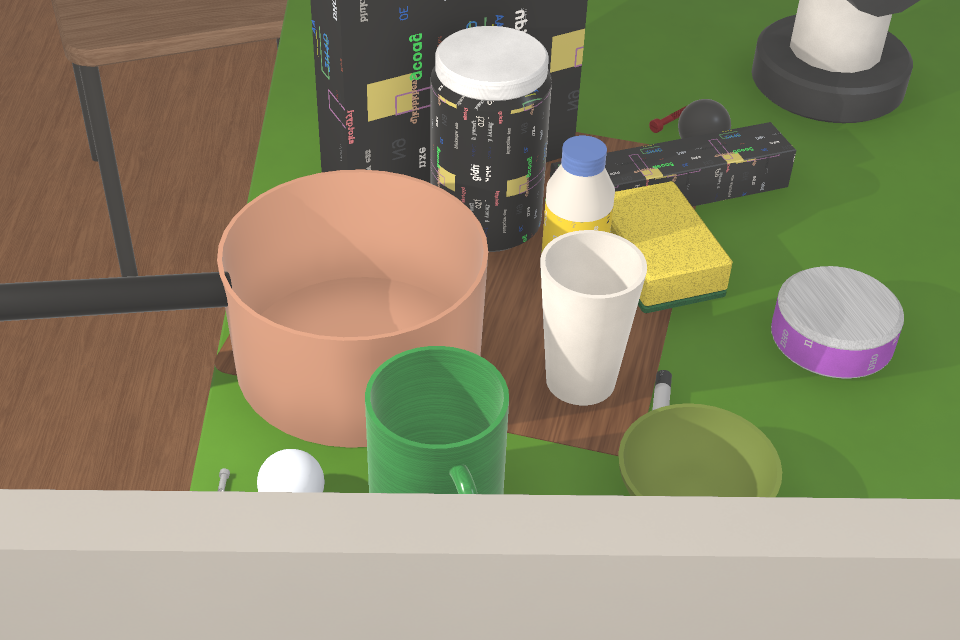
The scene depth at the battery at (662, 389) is 86.7 cm.
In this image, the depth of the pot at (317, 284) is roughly 94.5 cm.
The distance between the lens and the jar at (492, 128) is 90.3 cm.
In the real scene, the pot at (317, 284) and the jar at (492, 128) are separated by 16.9 cm, point to point.
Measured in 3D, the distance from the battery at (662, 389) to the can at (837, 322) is 12.9 cm.
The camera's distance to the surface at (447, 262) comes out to 91.1 cm.
